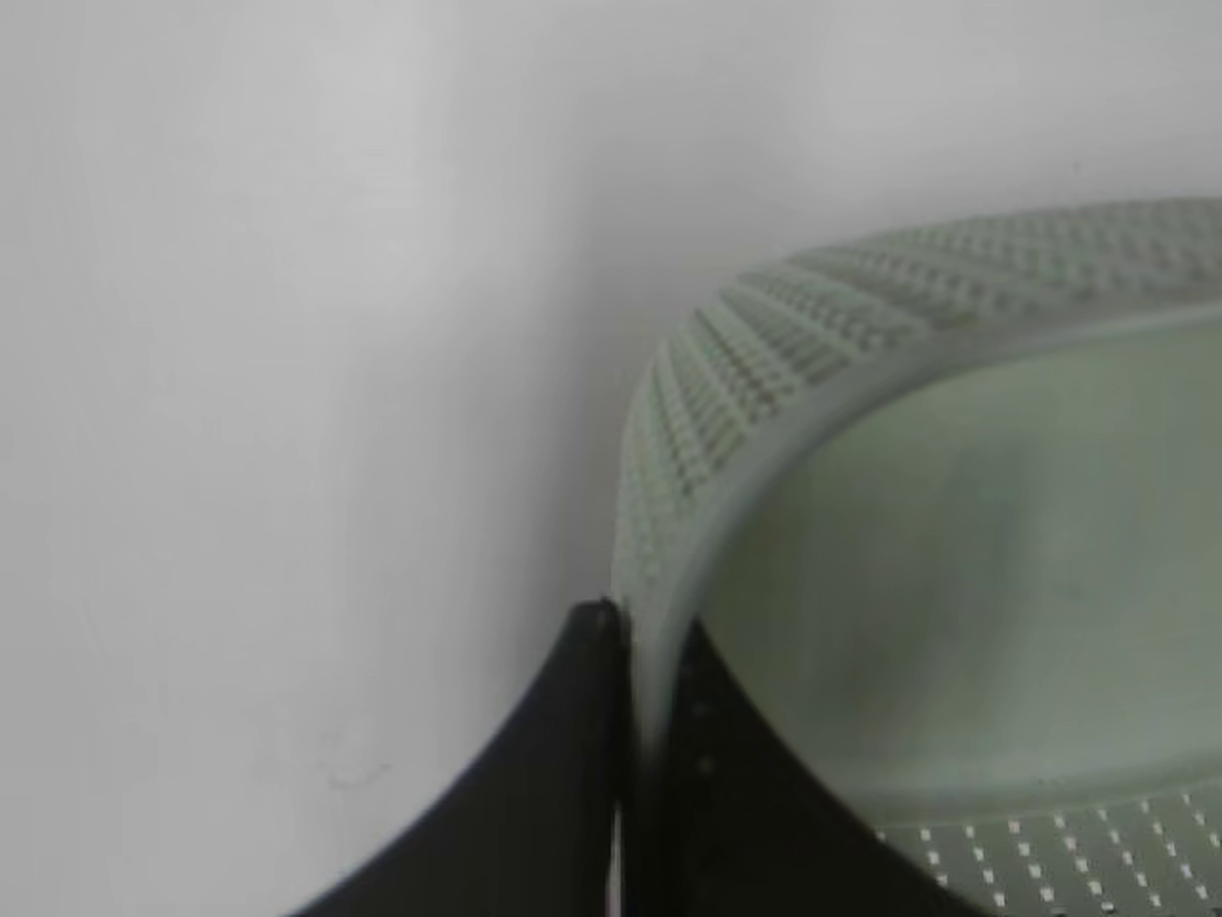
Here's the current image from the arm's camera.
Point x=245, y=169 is 0.0 cm above the tabletop.
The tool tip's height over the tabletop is 12.1 cm.
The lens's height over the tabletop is 22.7 cm.
